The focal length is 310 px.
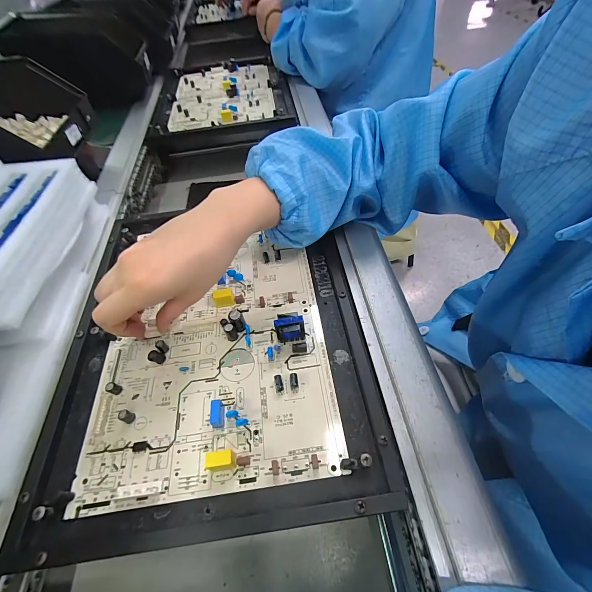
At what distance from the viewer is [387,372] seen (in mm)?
248

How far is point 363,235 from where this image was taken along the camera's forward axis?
1.115ft

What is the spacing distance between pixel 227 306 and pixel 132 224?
18.4cm

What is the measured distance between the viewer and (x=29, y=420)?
0.767ft

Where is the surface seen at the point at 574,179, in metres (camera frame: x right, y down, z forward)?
(0.153, -0.064, 0.170)

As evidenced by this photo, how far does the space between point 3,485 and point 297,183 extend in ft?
0.992

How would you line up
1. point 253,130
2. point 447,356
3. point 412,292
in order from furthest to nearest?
point 412,292 → point 253,130 → point 447,356

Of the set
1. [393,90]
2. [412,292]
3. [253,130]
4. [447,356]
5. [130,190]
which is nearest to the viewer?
[447,356]

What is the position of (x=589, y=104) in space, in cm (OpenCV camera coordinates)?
(14.6, -9.5, 15.4)

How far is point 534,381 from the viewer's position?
207mm

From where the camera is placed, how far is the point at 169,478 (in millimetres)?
219

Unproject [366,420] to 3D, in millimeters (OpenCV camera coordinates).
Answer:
(53, 94, 233)

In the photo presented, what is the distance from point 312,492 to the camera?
20.8cm

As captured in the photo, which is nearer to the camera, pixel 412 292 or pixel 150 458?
pixel 150 458

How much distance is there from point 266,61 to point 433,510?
853 mm

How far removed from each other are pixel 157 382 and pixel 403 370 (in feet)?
0.670

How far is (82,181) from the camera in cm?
34.5

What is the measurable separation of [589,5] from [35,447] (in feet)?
1.403

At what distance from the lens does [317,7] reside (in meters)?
0.511

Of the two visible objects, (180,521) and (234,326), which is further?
(234,326)

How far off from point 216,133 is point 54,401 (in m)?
0.476

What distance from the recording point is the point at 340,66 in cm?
55.0

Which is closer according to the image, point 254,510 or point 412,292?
point 254,510
